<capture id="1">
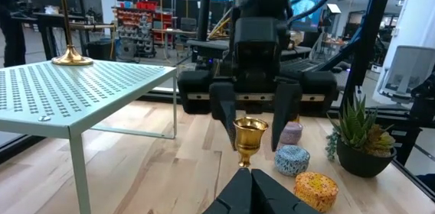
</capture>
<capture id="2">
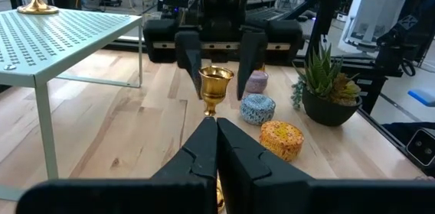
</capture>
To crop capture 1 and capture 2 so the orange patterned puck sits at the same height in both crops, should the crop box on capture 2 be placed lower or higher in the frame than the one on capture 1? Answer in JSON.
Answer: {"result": "higher"}
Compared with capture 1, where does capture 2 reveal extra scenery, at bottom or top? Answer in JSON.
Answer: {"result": "bottom"}
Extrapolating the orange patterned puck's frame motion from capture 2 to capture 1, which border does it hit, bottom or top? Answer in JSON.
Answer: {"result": "bottom"}
